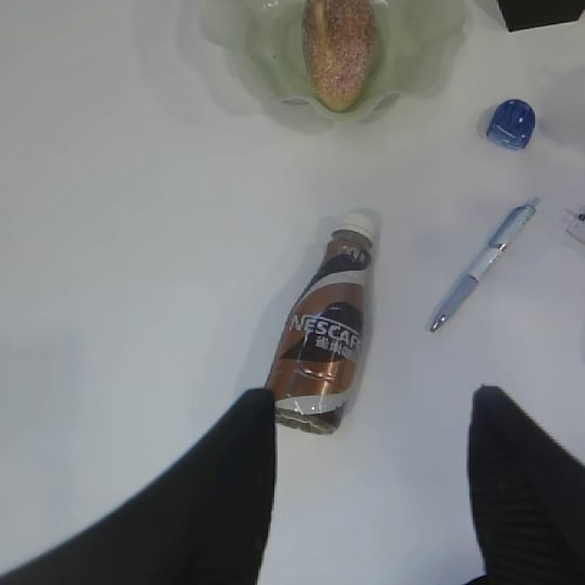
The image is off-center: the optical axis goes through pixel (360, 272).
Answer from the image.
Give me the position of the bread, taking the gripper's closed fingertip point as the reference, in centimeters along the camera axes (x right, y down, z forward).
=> (-1.9, -22.6, 36.1)
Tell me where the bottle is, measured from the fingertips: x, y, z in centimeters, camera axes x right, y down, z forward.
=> (-3.0, 1.7, 28.4)
